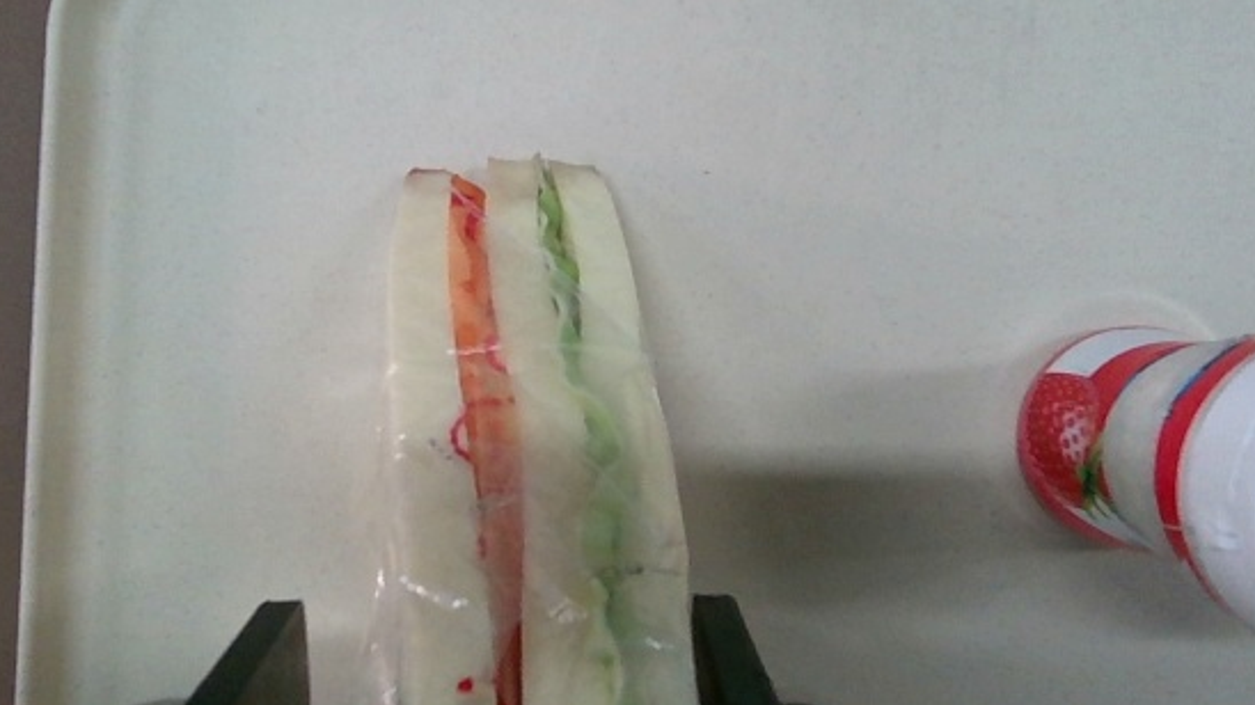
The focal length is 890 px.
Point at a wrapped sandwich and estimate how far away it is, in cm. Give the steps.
Location: (527, 543)
Endpoints: (383, 498), (679, 498)
Size in the image = 679 − 383 = 296 px
Actual size ≈ 4.4 cm
Depth = focal length × actual size ÷ size in the image = 890 × 4.4 ÷ 296 = 13.2 cm
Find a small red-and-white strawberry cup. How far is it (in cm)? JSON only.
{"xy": [1157, 470], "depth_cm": 14.8}
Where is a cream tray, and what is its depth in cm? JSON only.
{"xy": [848, 108], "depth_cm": 20.8}
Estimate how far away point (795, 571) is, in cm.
20.7
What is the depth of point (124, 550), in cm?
21.5
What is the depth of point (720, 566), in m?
0.208
